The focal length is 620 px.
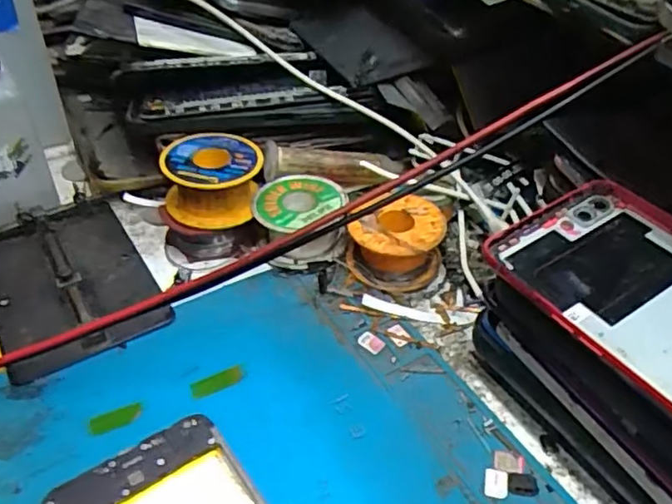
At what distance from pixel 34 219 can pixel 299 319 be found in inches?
6.94

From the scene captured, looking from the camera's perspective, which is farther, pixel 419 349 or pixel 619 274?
pixel 419 349

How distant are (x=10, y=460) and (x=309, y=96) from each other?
0.839 feet

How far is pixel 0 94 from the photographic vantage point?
0.34 metres

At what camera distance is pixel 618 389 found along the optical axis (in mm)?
225

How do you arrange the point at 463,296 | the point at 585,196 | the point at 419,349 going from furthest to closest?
1. the point at 463,296
2. the point at 419,349
3. the point at 585,196

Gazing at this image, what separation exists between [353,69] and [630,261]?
216 millimetres

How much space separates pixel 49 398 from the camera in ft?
0.94

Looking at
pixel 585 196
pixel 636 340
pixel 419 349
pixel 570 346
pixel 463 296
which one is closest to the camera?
pixel 636 340

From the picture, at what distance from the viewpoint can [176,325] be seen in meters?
0.32

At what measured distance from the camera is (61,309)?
1.067 ft

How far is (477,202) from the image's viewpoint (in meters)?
0.37

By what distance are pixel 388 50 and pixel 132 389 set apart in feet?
0.86

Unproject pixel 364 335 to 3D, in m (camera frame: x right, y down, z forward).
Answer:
(0.015, 0.043, 0.316)

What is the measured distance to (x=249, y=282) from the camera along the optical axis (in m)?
0.34

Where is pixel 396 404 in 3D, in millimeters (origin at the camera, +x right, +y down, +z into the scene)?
(28, 71, 287)

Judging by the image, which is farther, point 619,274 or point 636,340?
point 619,274

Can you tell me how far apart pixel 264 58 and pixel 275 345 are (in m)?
0.20

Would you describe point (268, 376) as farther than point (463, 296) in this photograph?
No

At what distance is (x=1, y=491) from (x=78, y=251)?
146mm

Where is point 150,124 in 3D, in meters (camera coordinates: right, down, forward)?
(-0.113, -0.078, 0.379)

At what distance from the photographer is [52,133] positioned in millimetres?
449

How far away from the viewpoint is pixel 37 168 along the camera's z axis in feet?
1.21
